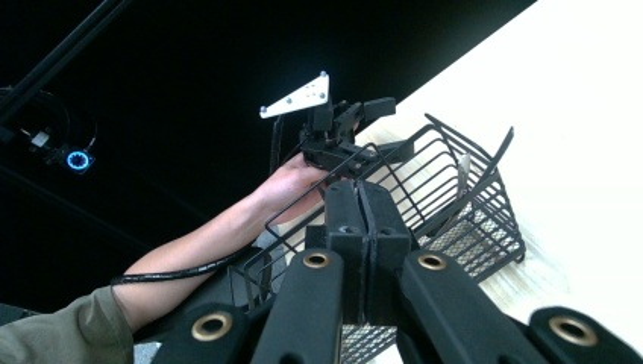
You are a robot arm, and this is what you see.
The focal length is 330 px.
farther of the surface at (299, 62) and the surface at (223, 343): The surface at (299, 62)
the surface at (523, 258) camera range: 0.286 metres
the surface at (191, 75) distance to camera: 1.003 metres
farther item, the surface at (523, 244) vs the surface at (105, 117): The surface at (105, 117)
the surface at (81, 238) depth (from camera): 1.093 metres
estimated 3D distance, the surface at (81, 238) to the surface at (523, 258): 1.274 metres
